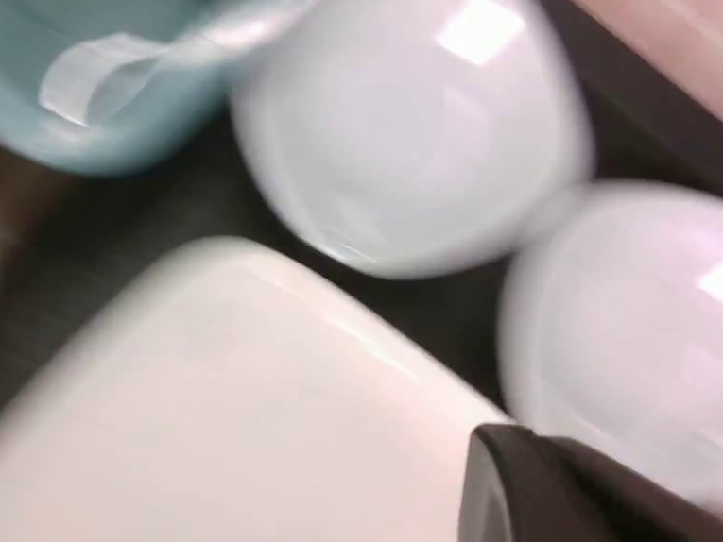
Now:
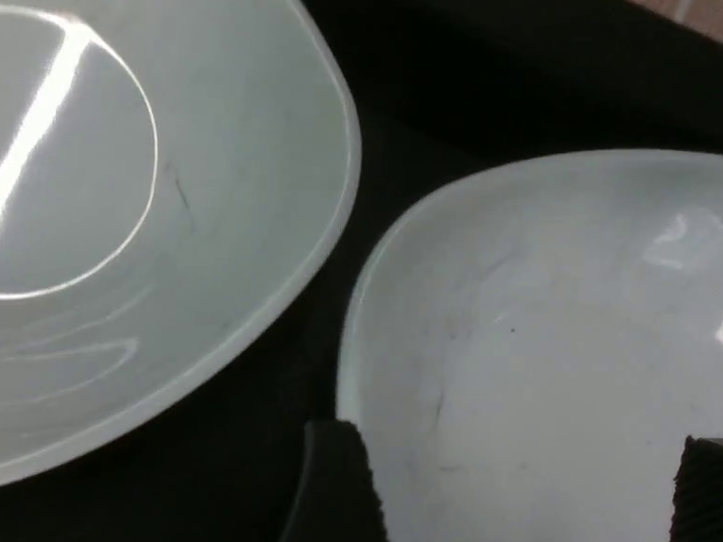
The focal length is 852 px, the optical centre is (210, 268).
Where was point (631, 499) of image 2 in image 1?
[638, 351]
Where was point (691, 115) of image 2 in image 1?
[718, 161]
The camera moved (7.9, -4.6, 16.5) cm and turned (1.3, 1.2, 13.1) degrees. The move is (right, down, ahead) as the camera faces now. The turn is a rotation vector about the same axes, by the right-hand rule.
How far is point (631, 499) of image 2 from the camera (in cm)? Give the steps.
Match in image 1: (638, 351)
Lens distortion: small
Without the rotation = (638, 351) rotated by (-1.3, -1.2, -13.1) degrees = (626, 273)
Disparity in y = 273 - 499 = -226 px
Pixels from centre = 273 - 268 = 5 px
Depth = (focal length * move down - pixels from centre * move ahead) / disparity = (852 * (-4.6) - 5 * 16.5) / (-226) = (-3919.2 - 82.5) / (-226) = -4001.7 / (-226) = 17.7 cm
